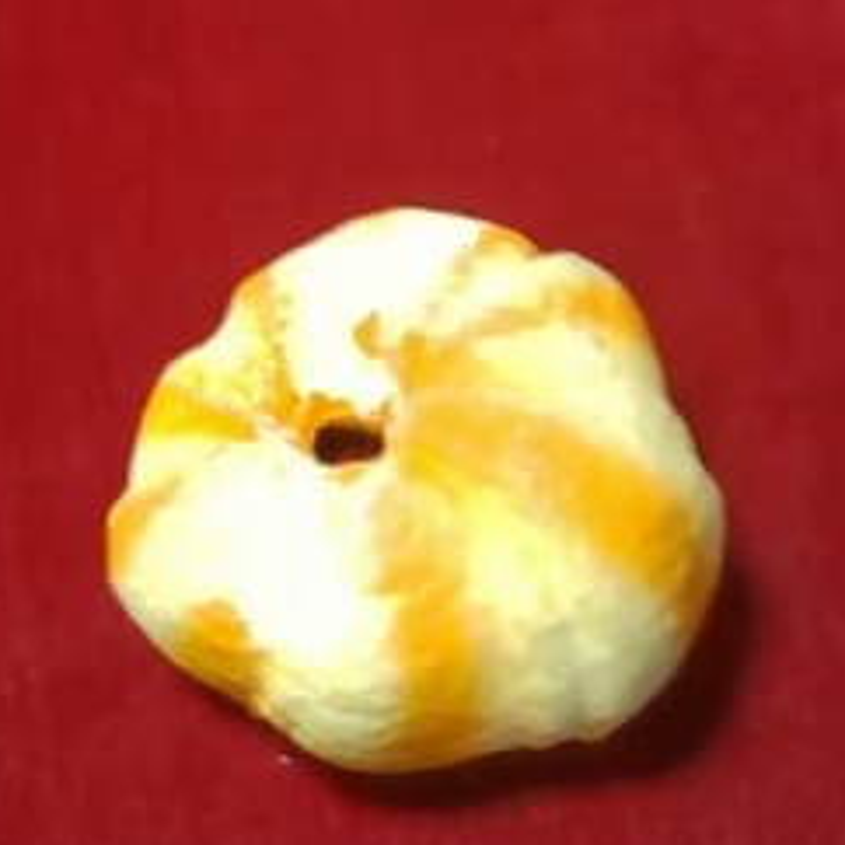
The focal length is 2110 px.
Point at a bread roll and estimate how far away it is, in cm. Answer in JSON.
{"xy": [417, 535], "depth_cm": 34.5}
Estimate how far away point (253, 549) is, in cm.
35.6
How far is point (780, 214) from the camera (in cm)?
43.4
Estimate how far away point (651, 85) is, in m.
0.450
